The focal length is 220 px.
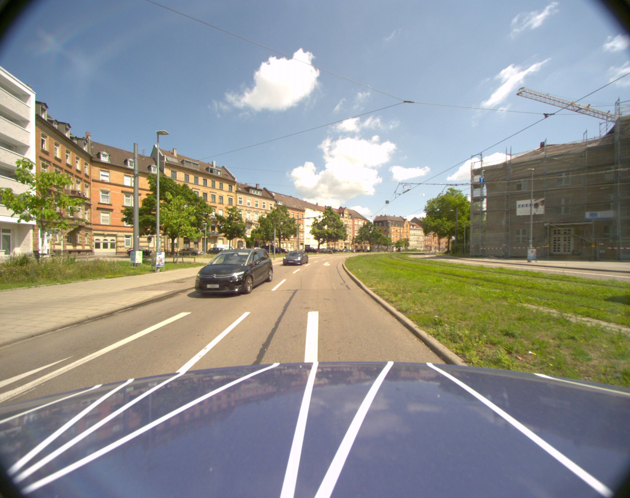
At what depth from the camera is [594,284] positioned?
9130 mm

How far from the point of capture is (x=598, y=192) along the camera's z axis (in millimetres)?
25075

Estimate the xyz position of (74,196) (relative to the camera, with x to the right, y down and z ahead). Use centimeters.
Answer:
(-3468, -796, 3181)

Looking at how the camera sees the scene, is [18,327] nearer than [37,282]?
Yes

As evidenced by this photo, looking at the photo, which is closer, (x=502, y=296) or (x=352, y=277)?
(x=502, y=296)

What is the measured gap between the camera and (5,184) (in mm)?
21666

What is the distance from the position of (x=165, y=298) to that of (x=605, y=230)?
4172cm

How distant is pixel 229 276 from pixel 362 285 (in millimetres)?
5242

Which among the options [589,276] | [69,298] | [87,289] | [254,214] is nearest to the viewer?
[69,298]

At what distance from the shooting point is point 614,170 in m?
22.9

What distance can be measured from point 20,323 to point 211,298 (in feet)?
13.0

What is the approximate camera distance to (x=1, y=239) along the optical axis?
22680 millimetres

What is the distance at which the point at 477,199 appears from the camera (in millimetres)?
32081

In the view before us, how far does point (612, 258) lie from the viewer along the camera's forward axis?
24.4 meters

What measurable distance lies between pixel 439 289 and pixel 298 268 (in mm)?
11954

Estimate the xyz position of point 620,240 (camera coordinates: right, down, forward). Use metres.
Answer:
(33.06, -1.25, 24.07)

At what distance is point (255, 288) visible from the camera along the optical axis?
28.1 feet

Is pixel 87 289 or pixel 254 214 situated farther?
pixel 254 214

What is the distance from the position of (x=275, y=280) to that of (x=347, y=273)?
474cm

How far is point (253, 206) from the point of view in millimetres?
61288

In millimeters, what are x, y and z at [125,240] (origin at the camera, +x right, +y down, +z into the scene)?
(-34527, -1991, 40027)

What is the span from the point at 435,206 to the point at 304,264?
163ft

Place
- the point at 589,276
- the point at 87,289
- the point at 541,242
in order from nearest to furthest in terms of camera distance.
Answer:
1. the point at 87,289
2. the point at 589,276
3. the point at 541,242
